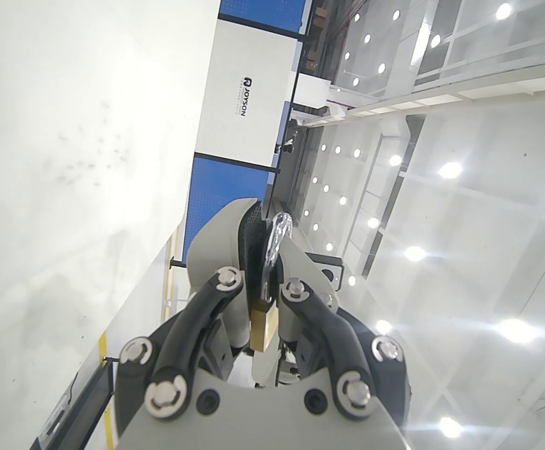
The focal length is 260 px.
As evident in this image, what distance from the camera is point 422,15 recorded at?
446.8 centimetres

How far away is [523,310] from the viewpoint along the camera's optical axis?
3095 millimetres

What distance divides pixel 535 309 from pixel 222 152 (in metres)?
4.33

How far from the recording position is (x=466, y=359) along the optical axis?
11.883 ft

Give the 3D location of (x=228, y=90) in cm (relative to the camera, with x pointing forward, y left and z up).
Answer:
(276.1, 47.7, 147.2)

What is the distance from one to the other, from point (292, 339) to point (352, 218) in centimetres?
673.4

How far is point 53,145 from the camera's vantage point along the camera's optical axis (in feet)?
0.53

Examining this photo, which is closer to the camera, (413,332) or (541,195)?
(541,195)

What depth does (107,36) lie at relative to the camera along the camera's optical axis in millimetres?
190

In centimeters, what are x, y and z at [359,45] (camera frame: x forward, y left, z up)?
(631.8, -220.4, 456.1)

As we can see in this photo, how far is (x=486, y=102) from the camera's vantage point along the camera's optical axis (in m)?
3.83

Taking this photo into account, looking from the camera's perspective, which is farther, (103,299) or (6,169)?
(103,299)

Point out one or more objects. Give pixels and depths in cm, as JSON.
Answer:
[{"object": "lock", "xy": [265, 329], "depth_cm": 12.4}, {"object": "shackle", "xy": [277, 241], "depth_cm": 11.7}]

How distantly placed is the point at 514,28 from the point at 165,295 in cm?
608.9

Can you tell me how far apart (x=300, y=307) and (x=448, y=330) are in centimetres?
502.0

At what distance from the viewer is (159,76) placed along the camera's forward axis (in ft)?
1.02

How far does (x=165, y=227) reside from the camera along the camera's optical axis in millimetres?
544

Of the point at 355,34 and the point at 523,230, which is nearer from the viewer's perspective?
the point at 523,230
